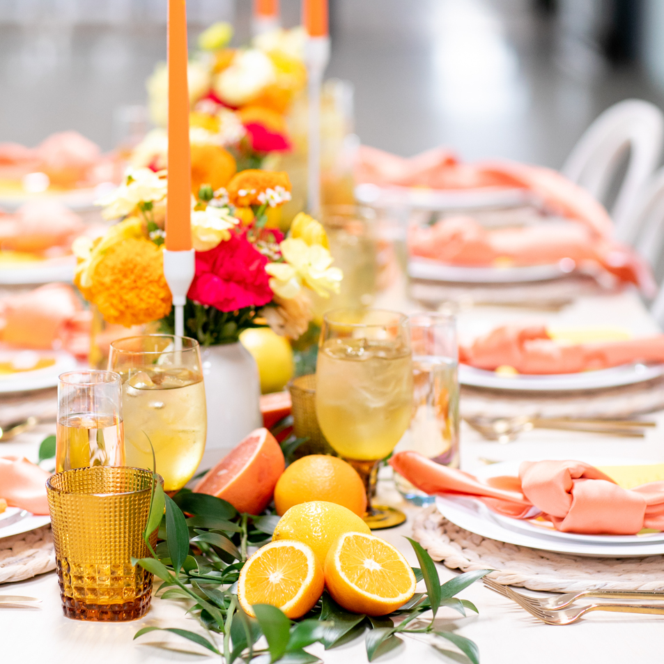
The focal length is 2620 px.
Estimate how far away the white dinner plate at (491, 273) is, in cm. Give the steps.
Endpoints: (408, 269), (571, 271)
Real size ≈ 18.8 cm
Size in pixels = √((571 - 408)² + (271 - 269)²) = 163 px
Depth = focal length × real size / size in pixels = 2620 × 18.8 / 163 = 302.2 cm
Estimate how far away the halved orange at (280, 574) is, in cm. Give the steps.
Endpoints: (238, 579), (324, 579)
Real size ≈ 6.3 cm
Size in pixels = 324 - 238 = 86 px
Depth = focal length × real size / size in pixels = 2620 × 6.3 / 86 = 191.9 cm
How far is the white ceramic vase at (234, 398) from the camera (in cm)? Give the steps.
Endpoints: (213, 345), (211, 467)
Real size ≈ 10.1 cm
Size in pixels = √((213 - 211)² + (467 - 345)²) = 122 px
Depth = focal length × real size / size in pixels = 2620 × 10.1 / 122 = 216.9 cm
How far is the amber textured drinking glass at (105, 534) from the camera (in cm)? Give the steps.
Endpoints: (99, 466), (99, 620)
Real size ≈ 11.5 cm
Size in pixels = 620 - 466 = 154 px
Depth = focal length × real size / size in pixels = 2620 × 11.5 / 154 = 195.6 cm
